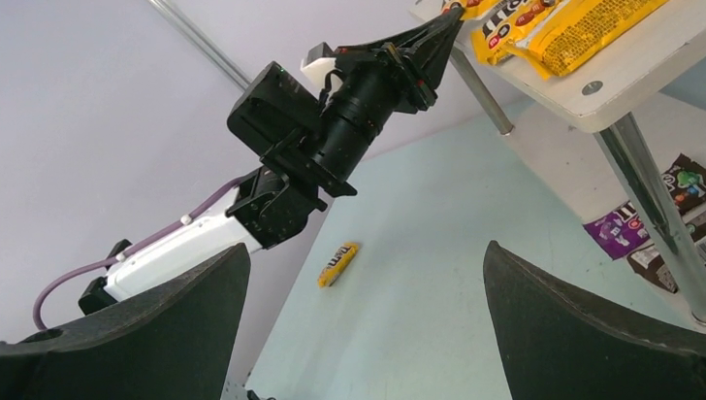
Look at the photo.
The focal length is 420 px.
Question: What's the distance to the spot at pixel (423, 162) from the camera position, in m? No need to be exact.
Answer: 1.03

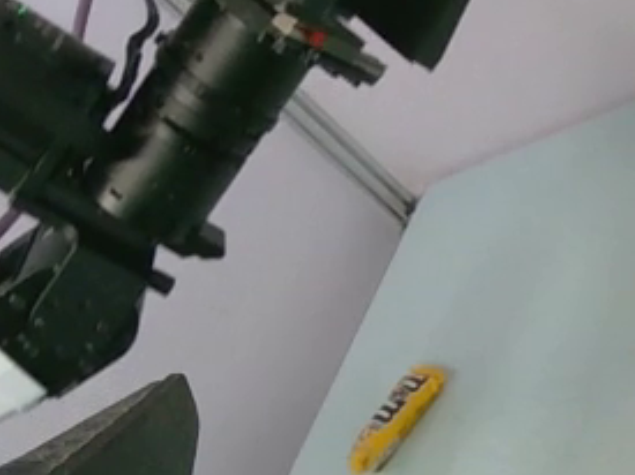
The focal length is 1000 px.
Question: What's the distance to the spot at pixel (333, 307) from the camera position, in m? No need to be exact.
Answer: 1.26

